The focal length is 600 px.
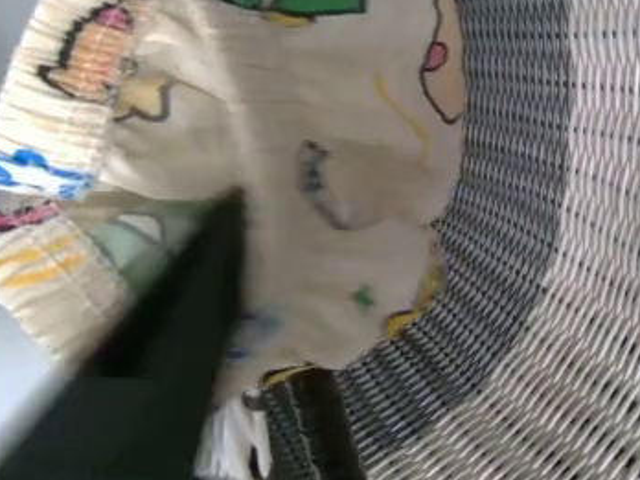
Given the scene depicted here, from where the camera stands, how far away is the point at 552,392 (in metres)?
0.435

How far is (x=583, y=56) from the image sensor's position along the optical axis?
0.379m

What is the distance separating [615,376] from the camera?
1.313 feet

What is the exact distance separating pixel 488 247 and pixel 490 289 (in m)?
0.038

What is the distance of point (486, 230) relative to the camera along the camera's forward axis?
1.709 feet

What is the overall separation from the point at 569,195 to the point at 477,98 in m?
0.120

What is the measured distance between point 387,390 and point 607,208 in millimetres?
244

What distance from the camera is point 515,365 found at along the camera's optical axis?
0.467 meters

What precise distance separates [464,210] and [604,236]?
0.518 feet

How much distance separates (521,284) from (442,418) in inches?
5.04

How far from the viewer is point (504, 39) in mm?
440

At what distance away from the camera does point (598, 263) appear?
417 mm

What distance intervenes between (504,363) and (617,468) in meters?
0.120

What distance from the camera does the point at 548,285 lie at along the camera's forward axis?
0.461 meters

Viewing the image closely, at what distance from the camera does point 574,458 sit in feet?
1.314

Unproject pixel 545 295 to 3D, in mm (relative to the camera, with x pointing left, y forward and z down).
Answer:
(-182, 465, 45)

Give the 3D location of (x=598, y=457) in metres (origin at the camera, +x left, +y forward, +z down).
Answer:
(-0.190, 0.390, 0.150)

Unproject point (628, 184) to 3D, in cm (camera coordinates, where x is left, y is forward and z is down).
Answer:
(-20.8, 37.6, -3.7)
